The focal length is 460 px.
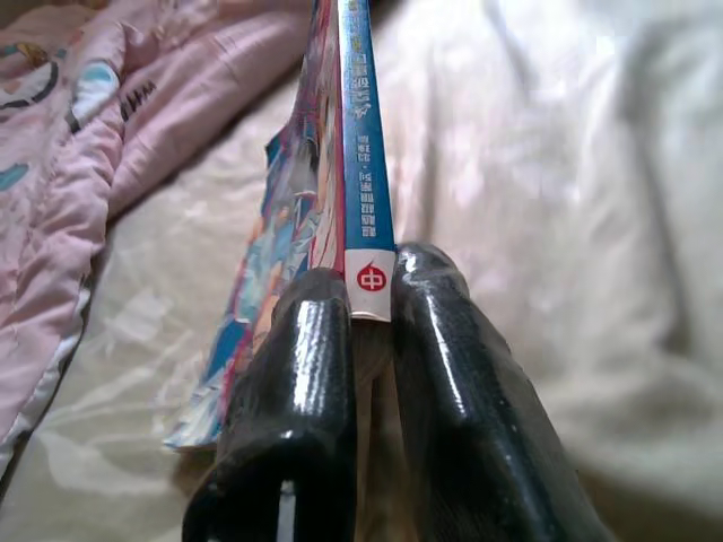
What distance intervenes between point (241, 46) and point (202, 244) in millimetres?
255

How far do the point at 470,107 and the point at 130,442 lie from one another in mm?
278

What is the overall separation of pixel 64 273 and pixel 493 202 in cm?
26.0

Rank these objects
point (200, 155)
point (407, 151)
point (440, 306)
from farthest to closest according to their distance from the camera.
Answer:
point (200, 155) > point (407, 151) > point (440, 306)

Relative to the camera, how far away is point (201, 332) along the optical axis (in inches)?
9.04

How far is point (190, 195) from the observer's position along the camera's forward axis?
13.77 inches

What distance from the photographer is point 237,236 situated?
28.5 centimetres

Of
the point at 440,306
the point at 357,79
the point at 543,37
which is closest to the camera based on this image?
the point at 440,306

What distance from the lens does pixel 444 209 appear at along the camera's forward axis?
0.237 meters

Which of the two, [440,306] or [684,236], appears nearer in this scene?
[440,306]

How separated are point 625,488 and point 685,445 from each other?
21mm

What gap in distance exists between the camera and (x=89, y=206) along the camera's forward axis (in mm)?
319

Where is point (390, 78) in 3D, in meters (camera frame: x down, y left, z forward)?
(-0.165, -0.030, 0.390)

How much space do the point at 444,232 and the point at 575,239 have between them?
60 millimetres

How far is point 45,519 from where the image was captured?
18.4cm

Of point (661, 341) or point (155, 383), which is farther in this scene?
point (155, 383)

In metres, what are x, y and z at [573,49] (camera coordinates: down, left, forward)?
(-0.155, -0.154, 0.315)

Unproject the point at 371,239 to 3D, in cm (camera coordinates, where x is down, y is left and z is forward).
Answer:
(-0.6, -0.3, 9.3)

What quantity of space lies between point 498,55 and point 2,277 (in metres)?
0.386

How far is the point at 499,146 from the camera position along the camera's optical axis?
0.860ft

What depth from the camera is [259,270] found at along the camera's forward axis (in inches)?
9.44

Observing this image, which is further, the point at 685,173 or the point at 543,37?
the point at 543,37

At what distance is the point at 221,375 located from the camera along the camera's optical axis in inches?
7.94
